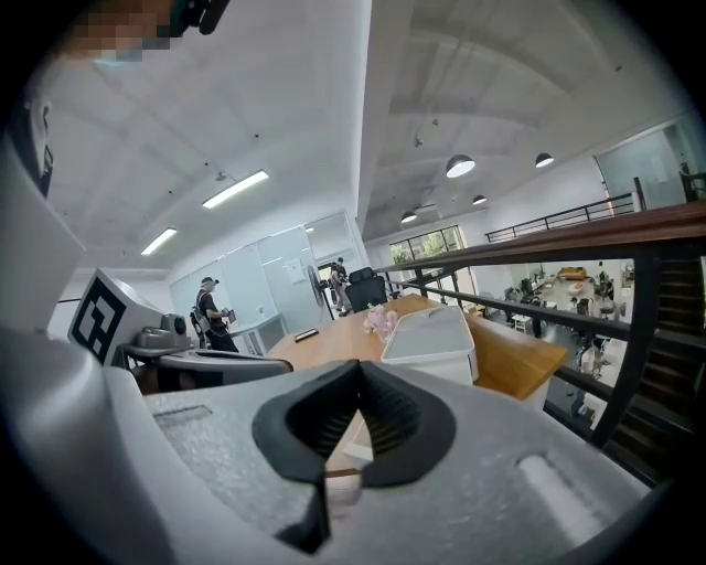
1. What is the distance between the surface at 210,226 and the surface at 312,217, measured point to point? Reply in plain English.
Estimated: 2.77 meters.
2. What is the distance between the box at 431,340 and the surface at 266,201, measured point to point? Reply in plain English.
Estimated: 4.29 meters.
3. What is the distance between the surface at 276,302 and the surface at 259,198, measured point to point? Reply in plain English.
Estimated: 2.41 meters.
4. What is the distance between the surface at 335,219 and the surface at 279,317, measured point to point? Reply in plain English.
Estimated: 2.46 meters.
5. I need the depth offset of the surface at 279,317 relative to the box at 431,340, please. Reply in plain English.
It's 2.94 meters farther away.
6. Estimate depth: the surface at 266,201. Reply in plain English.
I'd estimate 3.41 meters.
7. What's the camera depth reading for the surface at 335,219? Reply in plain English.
About 3.57 meters.
